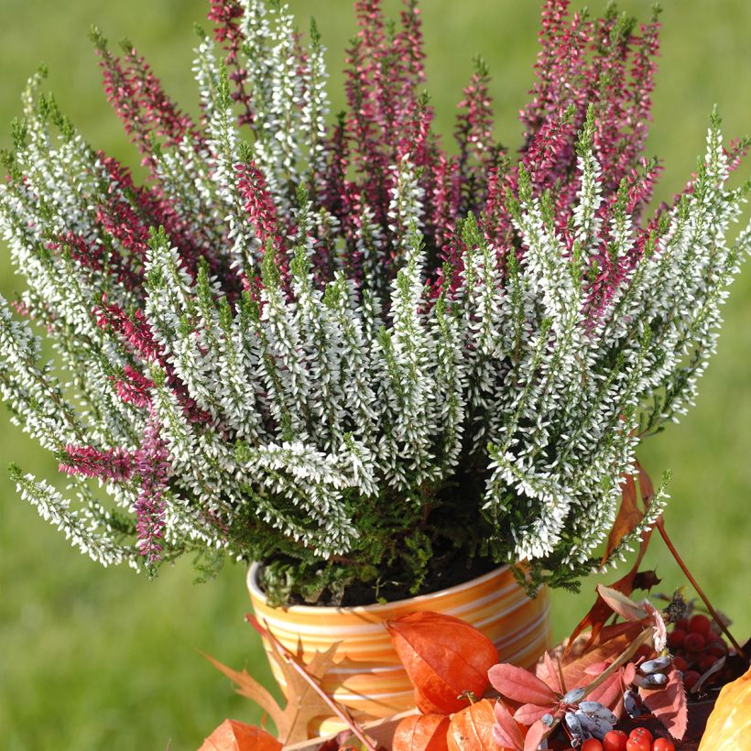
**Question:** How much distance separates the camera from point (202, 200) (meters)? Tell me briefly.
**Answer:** Looks like 0.691 meters.

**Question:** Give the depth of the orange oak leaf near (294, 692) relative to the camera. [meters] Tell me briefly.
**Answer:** Maybe 0.665 meters.

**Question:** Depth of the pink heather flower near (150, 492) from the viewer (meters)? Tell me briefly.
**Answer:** Looks like 0.624 meters.

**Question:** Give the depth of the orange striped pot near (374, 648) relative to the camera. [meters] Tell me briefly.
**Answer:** 0.659 meters or so.

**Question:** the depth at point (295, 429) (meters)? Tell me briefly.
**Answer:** 0.625 meters, roughly.

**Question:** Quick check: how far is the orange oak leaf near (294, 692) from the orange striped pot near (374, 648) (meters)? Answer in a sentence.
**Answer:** My estimate is 0.040 meters.

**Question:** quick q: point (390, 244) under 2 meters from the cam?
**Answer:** yes

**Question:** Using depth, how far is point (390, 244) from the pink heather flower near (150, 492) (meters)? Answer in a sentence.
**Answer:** It's about 0.155 meters.

